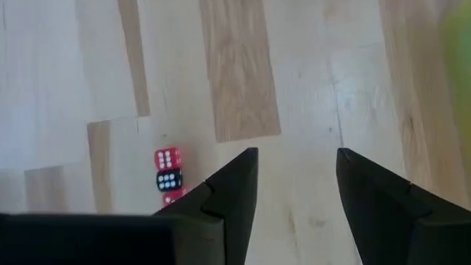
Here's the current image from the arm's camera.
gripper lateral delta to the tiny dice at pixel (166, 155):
3.2 in to the left
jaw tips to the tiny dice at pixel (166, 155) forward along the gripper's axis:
2.6 in
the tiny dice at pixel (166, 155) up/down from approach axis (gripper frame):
1.4 in down
